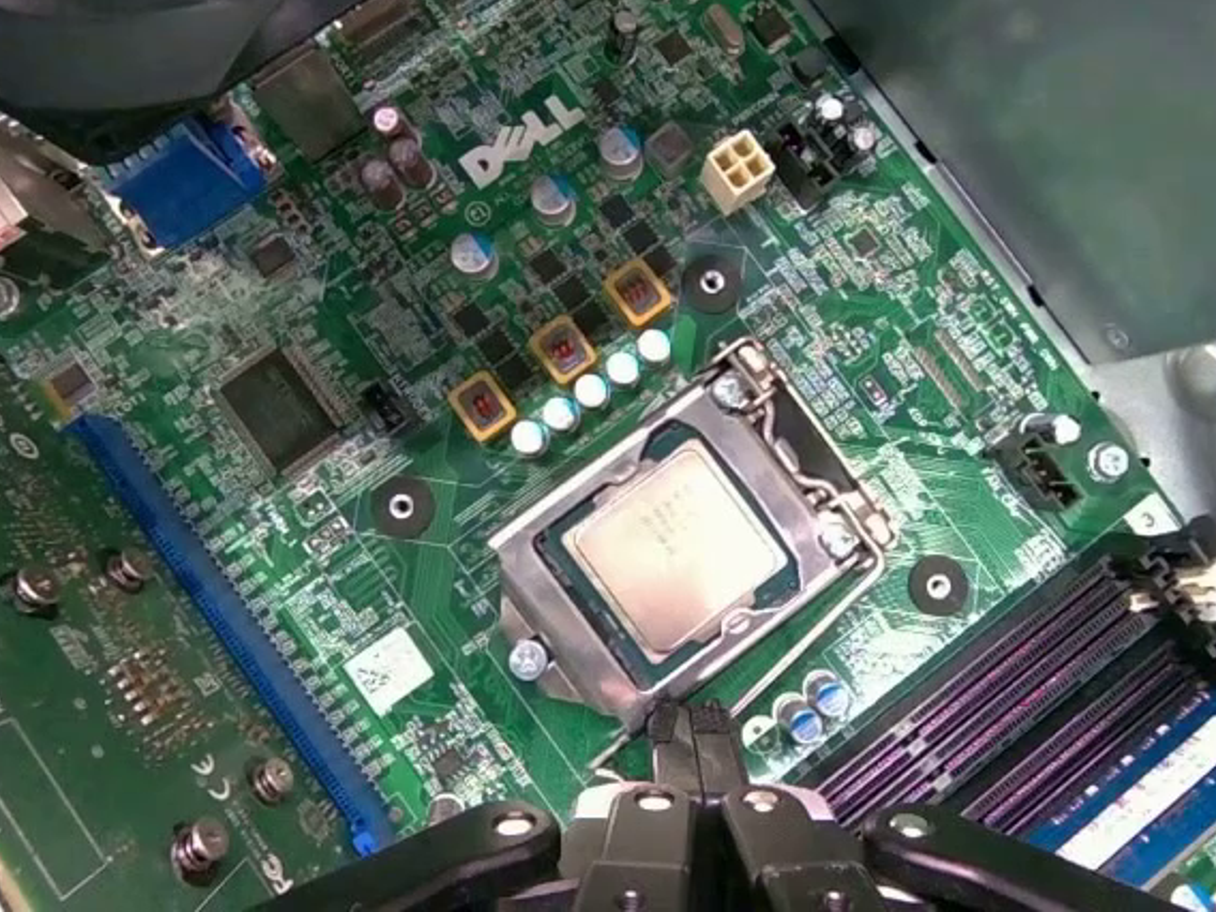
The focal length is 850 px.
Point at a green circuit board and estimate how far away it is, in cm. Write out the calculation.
Location: (880, 307)
Edge pixels: (272, 635), (910, 155)
Size in the image = sqrt((910 - 272)**2 + (635 - 155)**2) = 798 px
Physical size ~ 16.0 cm
Depth = focal length * physical size / size in the image = 850 * 16.0 / 798 = 17.0 cm
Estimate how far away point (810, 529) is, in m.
0.165
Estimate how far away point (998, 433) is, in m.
0.173
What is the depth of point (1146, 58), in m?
0.124
